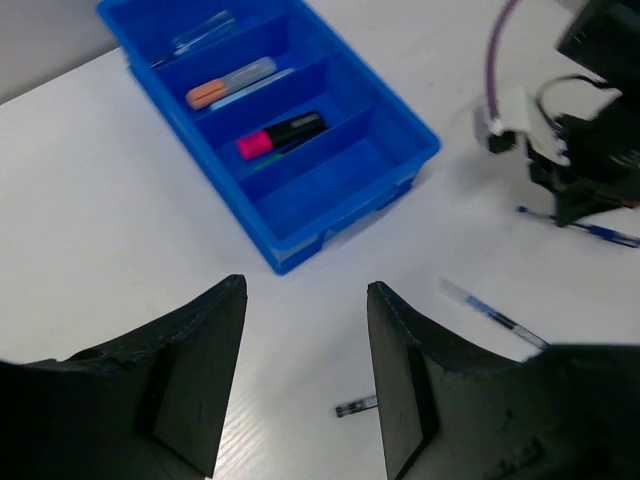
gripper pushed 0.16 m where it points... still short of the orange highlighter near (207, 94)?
Yes.
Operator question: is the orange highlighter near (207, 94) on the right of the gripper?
No.
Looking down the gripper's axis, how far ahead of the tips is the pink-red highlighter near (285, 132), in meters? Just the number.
0.299
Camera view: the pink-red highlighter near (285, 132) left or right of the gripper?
left
